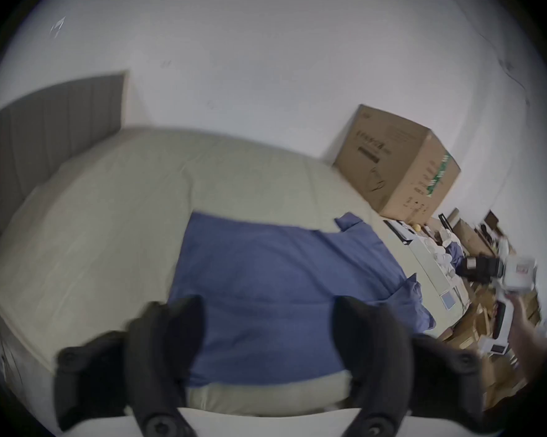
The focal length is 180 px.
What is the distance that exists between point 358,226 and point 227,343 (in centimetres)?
52.7

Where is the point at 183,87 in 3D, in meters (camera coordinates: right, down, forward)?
(-0.515, -0.759, 0.743)

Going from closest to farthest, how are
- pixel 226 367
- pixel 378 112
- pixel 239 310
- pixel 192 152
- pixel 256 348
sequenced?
pixel 226 367
pixel 256 348
pixel 239 310
pixel 192 152
pixel 378 112

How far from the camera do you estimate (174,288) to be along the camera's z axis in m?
0.248

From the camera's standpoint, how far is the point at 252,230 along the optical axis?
39.4cm

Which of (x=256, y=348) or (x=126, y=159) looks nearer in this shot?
(x=256, y=348)

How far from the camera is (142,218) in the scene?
0.331 meters

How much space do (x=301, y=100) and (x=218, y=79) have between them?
1.668 ft

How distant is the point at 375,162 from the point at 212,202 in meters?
0.858

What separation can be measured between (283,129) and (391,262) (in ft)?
3.123

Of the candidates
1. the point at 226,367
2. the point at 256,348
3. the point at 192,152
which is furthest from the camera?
the point at 192,152

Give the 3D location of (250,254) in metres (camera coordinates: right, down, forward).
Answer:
(-0.046, 0.071, 0.341)

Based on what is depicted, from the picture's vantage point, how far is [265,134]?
1032 millimetres

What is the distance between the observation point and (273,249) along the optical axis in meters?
0.366

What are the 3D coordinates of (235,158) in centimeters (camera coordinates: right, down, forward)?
(-16.2, -25.7, 71.9)

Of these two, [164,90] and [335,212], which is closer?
[335,212]

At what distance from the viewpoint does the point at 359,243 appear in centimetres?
49.5

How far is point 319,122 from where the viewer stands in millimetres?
1019

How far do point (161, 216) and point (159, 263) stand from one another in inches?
5.13

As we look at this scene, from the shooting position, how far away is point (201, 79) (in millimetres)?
739

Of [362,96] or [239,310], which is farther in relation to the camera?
[362,96]

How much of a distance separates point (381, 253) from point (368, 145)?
712 millimetres

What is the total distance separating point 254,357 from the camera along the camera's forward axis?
19.6 centimetres
